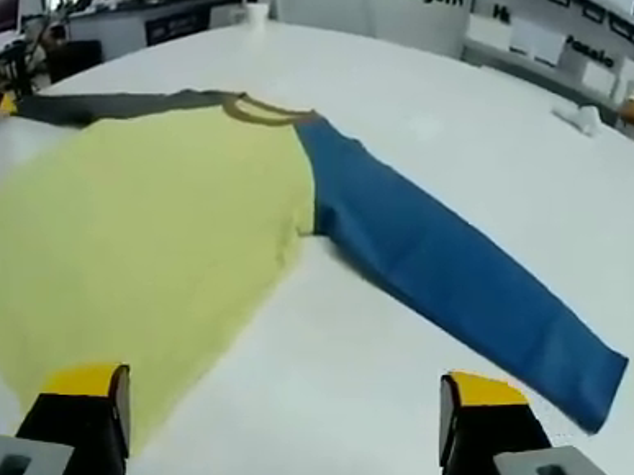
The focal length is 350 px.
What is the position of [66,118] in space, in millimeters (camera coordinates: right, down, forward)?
(-381, -179, 406)

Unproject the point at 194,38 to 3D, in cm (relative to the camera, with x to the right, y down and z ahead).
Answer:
(-33.3, -55.6, 80.8)

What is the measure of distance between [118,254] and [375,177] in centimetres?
25.1

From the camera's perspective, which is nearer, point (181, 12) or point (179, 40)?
point (179, 40)

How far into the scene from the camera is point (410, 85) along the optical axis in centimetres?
60.3

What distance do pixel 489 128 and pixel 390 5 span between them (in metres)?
2.275

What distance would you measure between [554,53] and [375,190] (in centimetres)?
222.2

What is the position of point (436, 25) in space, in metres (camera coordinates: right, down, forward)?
(0.924, -1.519, 2.089)

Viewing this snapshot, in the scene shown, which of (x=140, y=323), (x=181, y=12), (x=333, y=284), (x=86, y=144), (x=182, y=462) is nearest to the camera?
(x=182, y=462)

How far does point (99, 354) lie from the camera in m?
0.177

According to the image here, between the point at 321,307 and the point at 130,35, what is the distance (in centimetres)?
242.5

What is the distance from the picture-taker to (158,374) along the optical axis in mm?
177

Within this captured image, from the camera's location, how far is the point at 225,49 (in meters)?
0.704

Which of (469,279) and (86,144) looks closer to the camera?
(469,279)

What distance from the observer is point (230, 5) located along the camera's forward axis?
211.0 cm

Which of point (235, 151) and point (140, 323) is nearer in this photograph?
point (140, 323)

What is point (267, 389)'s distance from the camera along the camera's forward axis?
0.184m

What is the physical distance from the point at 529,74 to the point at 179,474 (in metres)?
2.642

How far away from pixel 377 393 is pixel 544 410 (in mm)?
124

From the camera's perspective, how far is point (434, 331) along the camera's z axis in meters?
0.224

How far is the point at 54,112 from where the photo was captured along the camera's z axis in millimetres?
424

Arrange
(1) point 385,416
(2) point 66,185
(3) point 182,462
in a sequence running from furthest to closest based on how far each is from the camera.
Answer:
(2) point 66,185 > (1) point 385,416 > (3) point 182,462

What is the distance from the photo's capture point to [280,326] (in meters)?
0.216
